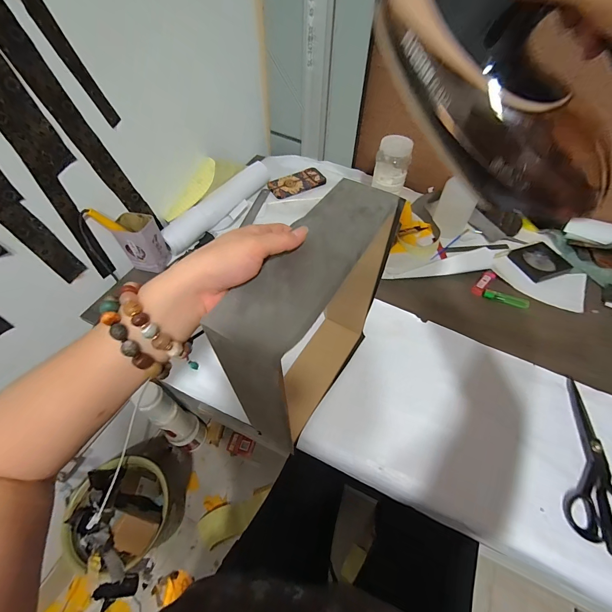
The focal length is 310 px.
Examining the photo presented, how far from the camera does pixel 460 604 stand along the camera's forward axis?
47.6cm

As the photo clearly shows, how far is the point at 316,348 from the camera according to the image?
57.4 centimetres

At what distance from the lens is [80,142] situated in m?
0.54

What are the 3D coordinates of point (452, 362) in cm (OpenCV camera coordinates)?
(26.2, 10.1, 55.4)

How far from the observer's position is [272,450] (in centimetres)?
110.9

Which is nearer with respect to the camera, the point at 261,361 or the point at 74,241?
the point at 261,361

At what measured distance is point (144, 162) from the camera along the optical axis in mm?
655

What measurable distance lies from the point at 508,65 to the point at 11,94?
0.61 m

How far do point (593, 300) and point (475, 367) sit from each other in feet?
1.05

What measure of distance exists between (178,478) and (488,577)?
100.9 cm

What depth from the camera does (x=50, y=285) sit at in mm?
582

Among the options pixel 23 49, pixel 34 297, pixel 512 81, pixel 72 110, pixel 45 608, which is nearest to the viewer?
pixel 512 81

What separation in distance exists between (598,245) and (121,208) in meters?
1.04

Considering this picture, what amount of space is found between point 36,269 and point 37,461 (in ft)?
1.43

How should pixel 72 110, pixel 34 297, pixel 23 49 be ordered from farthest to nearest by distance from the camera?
pixel 34 297, pixel 72 110, pixel 23 49

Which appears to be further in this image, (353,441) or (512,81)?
(353,441)

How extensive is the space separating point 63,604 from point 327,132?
5.093ft

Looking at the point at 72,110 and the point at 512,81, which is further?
the point at 72,110

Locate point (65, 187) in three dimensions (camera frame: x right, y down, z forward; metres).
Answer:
(-0.426, -0.209, 0.547)

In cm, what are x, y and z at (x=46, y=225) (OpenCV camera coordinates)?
(-45.3, -14.1, 53.9)

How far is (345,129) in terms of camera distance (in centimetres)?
83.0

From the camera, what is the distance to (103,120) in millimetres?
559

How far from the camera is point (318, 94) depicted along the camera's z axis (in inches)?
31.57
